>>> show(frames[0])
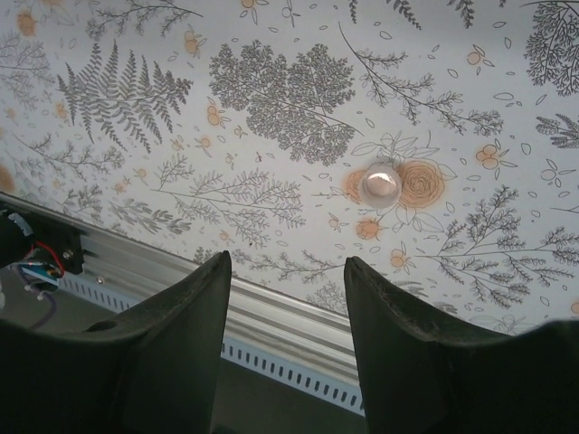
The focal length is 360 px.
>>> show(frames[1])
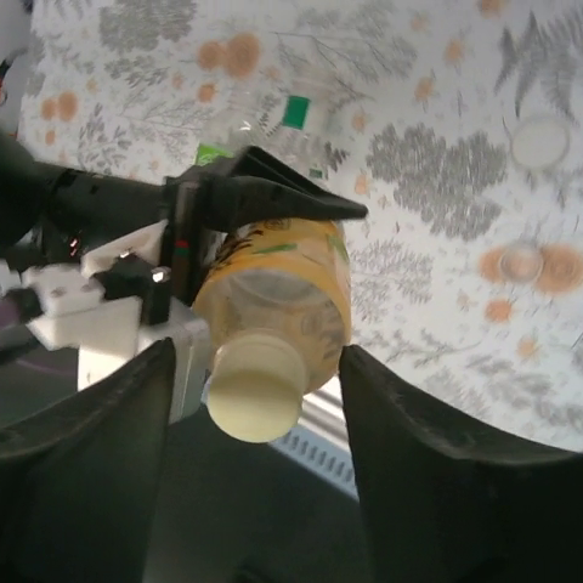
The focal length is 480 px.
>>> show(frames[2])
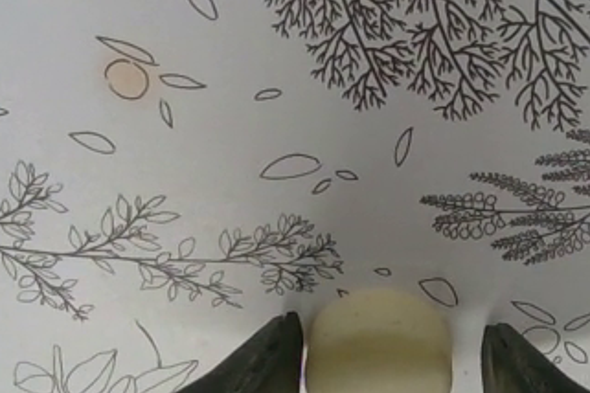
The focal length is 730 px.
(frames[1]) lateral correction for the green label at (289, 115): right
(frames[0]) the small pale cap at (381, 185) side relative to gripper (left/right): right
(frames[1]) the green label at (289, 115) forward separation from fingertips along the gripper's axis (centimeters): 31.2
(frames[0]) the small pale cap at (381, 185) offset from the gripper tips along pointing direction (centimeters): 11.9
